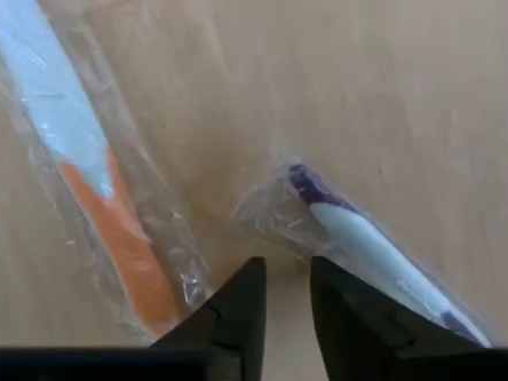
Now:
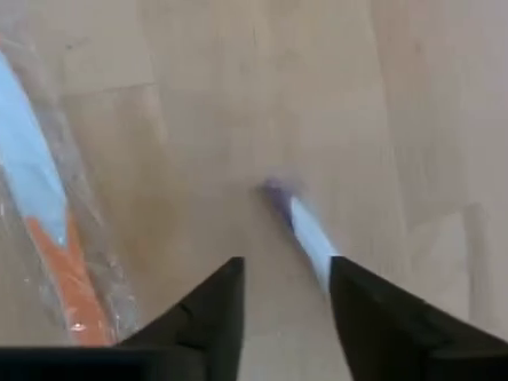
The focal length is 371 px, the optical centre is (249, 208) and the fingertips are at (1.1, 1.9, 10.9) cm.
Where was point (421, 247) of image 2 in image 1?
out of view
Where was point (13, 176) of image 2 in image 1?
[36, 111]
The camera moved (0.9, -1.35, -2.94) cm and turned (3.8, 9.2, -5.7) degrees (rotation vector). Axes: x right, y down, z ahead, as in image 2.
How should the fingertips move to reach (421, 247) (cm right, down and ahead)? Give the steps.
Match in image 1: out of view, so can't triangulate
Depth ≈ 17.2 cm
Right of the camera = (x − centre x) × depth / focal length = (421 − 249) × 17.2 / 371 = 8.0 cm
Down from the camera = (y − centre y) × depth / focal length = (247 − 208) × 17.2 / 371 = 1.8 cm
Offset = (right, down, depth) − fingertips = (8.0, 1.8, 17.2) − (1.1, 1.9, 10.9) = (6.9, -0.1, 6.3) cm
Would the fingertips close on that exact spot? no
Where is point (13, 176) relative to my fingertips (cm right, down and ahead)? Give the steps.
Match in image 1: (36, 111)
Lens distortion: small
Without the rotation = (36, 111) rotated by (-3.8, -9.2, 5.7) degrees = (-36, 102)
Disparity in y = 102 − 176 = -74 px
Pixels from centre = 102 − 208 = -106 px
Depth = (focal length × move down − pixels from centre × move ahead) / disparity = (371 × (-1.35) − (-106) × (-2.94)) / (-74) = (-500.85 − 311.64) / (-74) = -812.49 / (-74) = 11.0 cm
Right of the camera = (x − centre x) × depth / focal length = (13 − 249) × 11.0 / 371 = -7.0 cm
Down from the camera = (y − centre y) × depth / focal length = (176 − 208) × 11.0 / 371 = -0.9 cm
Offset = (right, down, depth) − fingertips = (-7.0, -0.9, 11.0) − (1.1, 1.9, 10.9) = (-8.1, -2.8, 0.1) cm
Would the fingertips close on that exact spot? no
